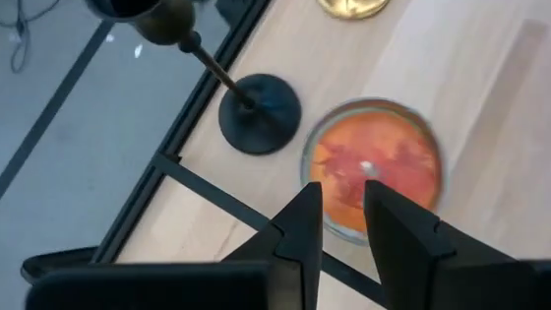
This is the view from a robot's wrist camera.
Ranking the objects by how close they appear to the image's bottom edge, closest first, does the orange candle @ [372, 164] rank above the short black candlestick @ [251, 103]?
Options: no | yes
yes

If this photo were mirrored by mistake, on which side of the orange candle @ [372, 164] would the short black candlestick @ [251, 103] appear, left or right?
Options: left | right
right

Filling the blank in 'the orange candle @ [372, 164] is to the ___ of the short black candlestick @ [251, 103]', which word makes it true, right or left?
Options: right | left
right

